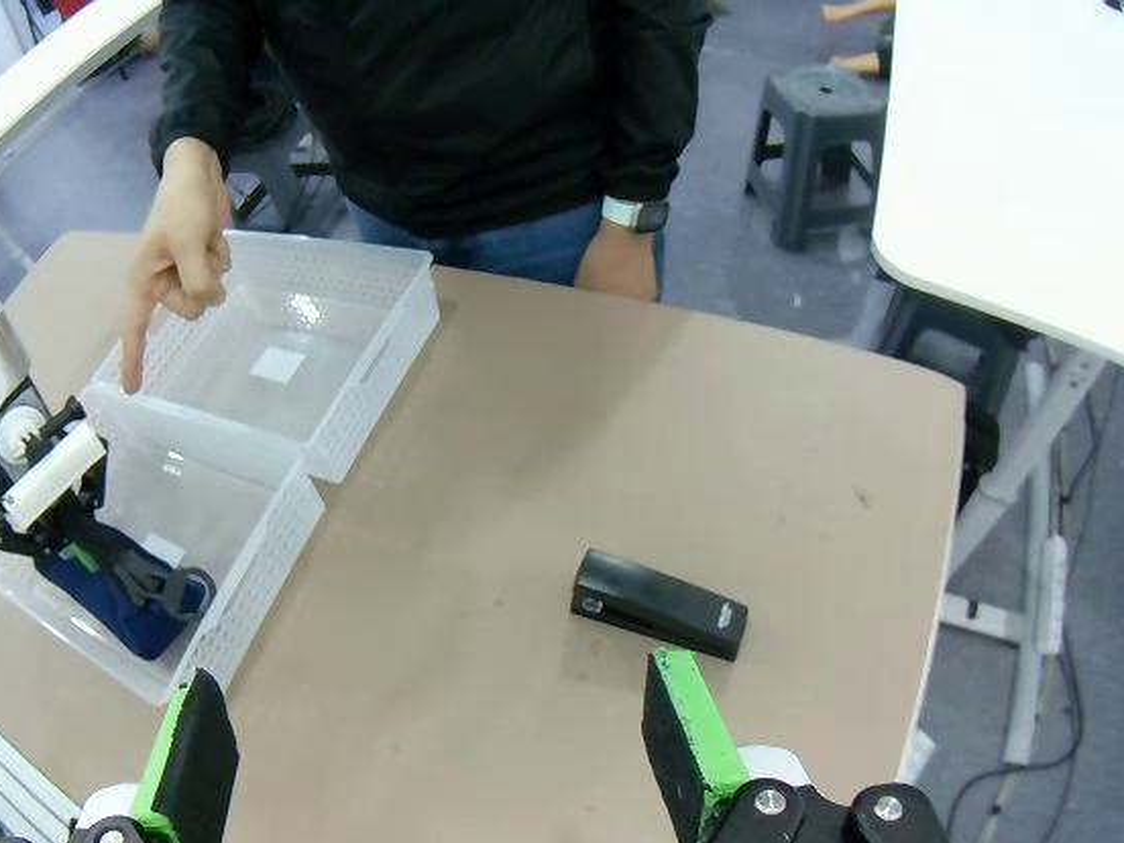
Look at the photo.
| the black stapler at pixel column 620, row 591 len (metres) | 0.110 |
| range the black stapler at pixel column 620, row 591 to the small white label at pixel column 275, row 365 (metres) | 0.414 |
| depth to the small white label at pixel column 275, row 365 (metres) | 0.681 |
